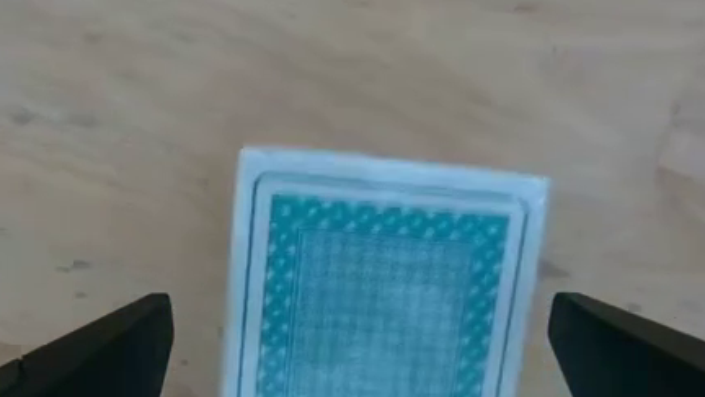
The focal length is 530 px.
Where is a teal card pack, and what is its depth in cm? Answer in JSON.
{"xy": [385, 247], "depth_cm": 11.8}
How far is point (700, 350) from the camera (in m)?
0.077
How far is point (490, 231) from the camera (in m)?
0.118
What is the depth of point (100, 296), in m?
0.130
